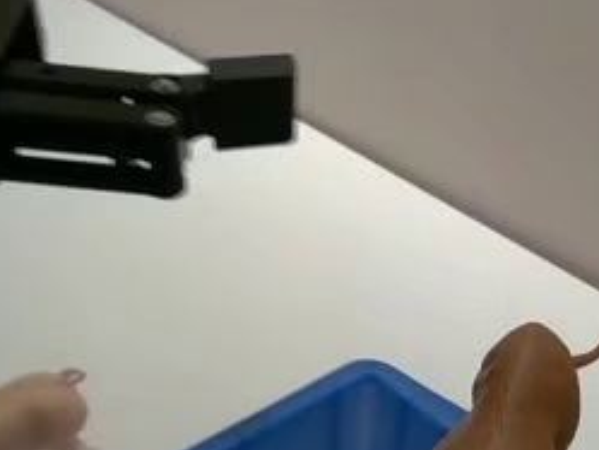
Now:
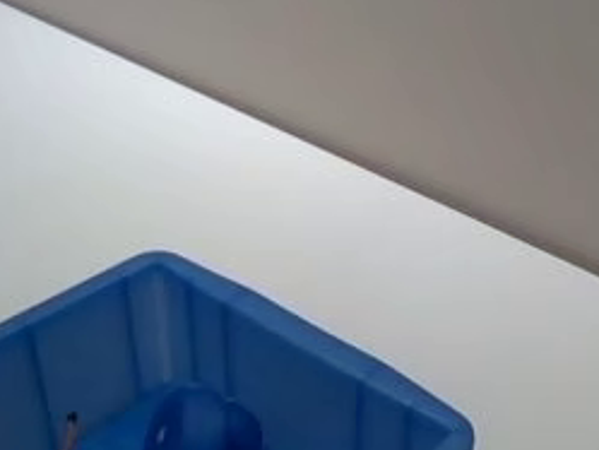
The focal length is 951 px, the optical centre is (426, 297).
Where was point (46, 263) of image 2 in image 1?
[224, 341]
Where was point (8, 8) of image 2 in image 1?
[175, 53]
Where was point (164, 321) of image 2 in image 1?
[368, 435]
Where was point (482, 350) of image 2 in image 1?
out of view
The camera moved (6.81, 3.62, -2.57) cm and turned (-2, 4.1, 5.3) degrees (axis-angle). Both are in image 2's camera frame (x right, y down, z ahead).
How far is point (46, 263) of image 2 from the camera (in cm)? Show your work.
Same point in image 1: (224, 341)
Lens distortion: small
With the camera's turn undone = (224, 341) rotated by (2, -4.1, -5.3) degrees = (156, 330)
Disparity in x = 156 - 46 = 110 px
Pixels from centre = 156 - 426 = -270 px
Depth = (focal length * move right - pixels from centre * move ahead) / disparity = (951 * 6.81 - (-270) * (-2.57)) / 110 = (6476.31 - 693.9) / 110 = 5782.41 / 110 = 52.6 cm
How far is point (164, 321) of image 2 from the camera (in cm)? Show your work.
Same point in image 1: (368, 435)
Lens distortion: small
With the camera's turn undone = (368, 435) rotated by (2, -4.1, -5.3) degrees = (311, 410)
Disparity in x = 311 - 164 = 147 px
Pixels from centre = 311 - 426 = -115 px
Depth = (focal length * move right - pixels from centre * move ahead) / disparity = (951 * 6.81 - (-115) * (-2.57)) / 147 = (6476.31 - 295.55) / 147 = 6180.76 / 147 = 42.0 cm
